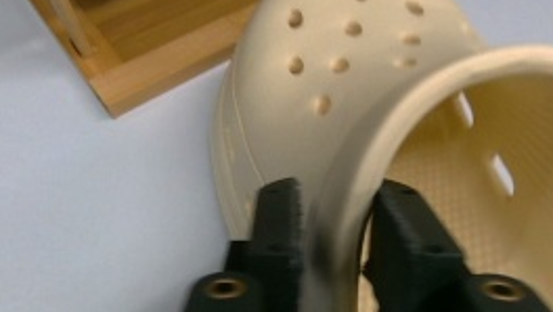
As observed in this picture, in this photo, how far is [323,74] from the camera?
0.500ft

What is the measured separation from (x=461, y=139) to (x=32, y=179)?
0.186m

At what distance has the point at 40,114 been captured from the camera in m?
0.225

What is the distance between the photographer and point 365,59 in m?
0.150

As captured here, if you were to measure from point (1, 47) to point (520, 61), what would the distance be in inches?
10.09

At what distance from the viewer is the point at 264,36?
0.170m

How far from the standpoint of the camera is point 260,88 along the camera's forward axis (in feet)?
0.528

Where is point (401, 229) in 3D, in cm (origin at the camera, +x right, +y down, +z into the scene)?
(2.2, 1.3, 7.9)

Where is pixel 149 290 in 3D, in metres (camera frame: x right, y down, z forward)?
(-0.049, 0.052, 0.176)

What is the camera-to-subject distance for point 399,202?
0.286ft

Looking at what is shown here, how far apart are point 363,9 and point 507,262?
109 millimetres

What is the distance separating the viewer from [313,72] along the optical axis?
155 mm

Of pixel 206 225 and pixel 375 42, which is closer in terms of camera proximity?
pixel 375 42

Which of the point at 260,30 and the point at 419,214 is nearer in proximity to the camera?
the point at 419,214

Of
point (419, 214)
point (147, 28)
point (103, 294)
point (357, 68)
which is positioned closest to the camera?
point (419, 214)

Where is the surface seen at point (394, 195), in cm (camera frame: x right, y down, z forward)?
(2.4, 0.8, 8.9)

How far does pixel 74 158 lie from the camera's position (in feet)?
0.691

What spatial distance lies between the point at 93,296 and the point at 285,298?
128mm

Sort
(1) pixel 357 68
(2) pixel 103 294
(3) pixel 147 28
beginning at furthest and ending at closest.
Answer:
(3) pixel 147 28
(2) pixel 103 294
(1) pixel 357 68

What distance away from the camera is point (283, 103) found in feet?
0.501

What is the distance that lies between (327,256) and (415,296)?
23 millimetres

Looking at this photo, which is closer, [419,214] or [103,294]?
[419,214]
